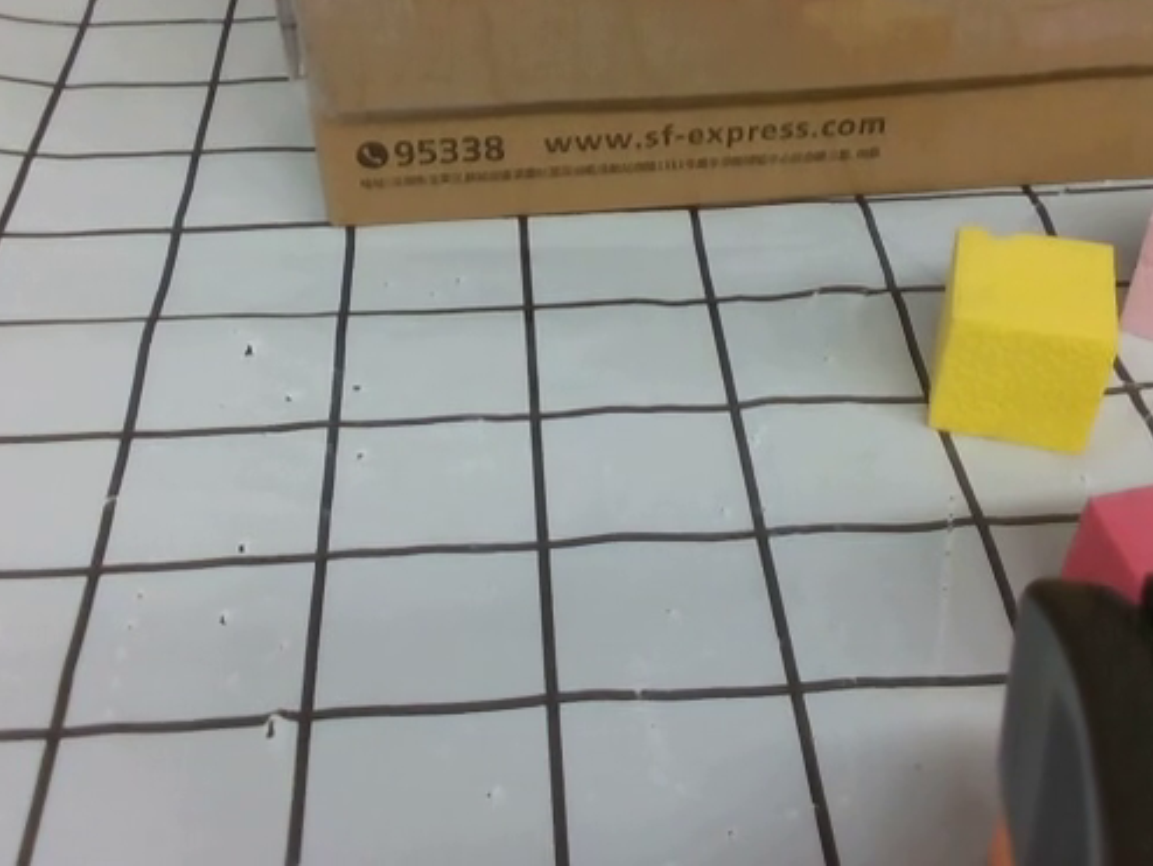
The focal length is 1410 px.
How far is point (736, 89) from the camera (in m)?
0.39
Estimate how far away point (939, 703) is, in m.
0.29
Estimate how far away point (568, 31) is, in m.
0.37
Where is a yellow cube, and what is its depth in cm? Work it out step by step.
Location: (1025, 353)
Edge pixels: (1009, 439), (1046, 237)
Size in pixels = √((1046 − 1009)² + (439 − 237)²) = 205 px
Real size ≈ 5.0 cm
Depth = focal length × real size ÷ size in pixels = 1410 × 5.0 ÷ 205 = 34.4 cm
